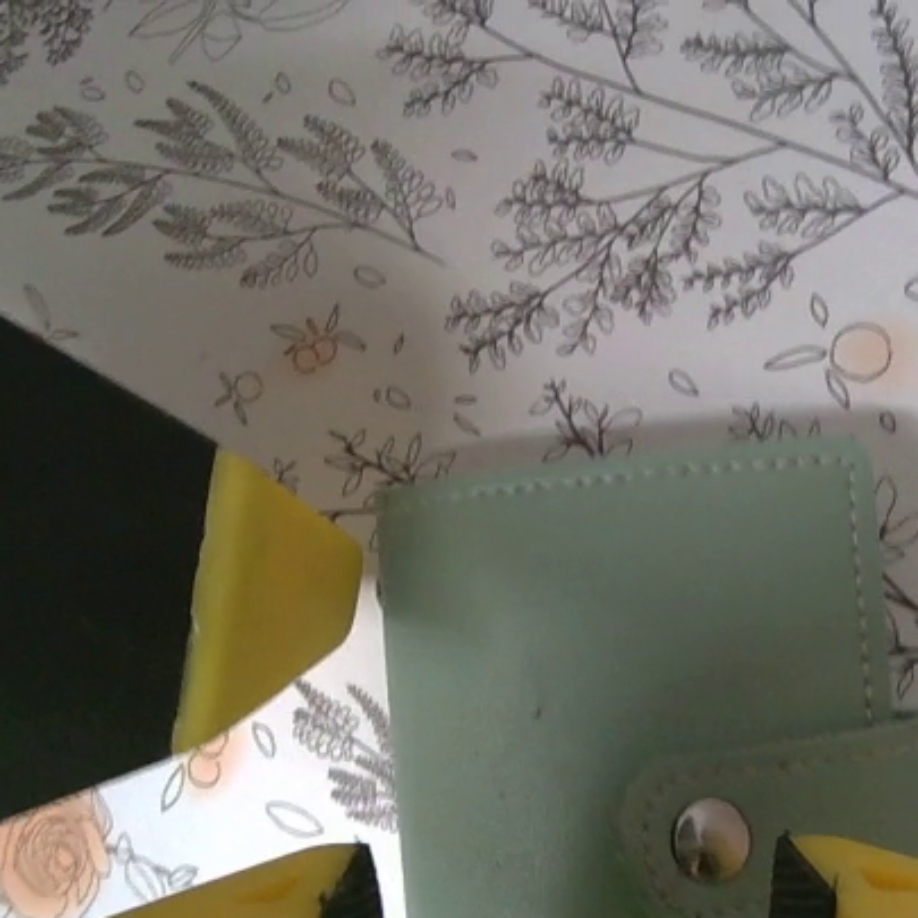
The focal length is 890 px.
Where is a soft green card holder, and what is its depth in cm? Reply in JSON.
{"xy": [633, 640], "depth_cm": 12.0}
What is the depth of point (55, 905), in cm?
16.6
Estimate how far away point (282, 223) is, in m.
0.166
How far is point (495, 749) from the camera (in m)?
0.124
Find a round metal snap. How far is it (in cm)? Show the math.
Pixel: (708, 837)
Endpoints: (712, 799), (712, 882)
Size in the image = 882 - 799 = 83 px
Actual size ≈ 1.1 cm
Distance = focal length × actual size / size in the image = 890 × 1.1 / 83 = 11.8 cm
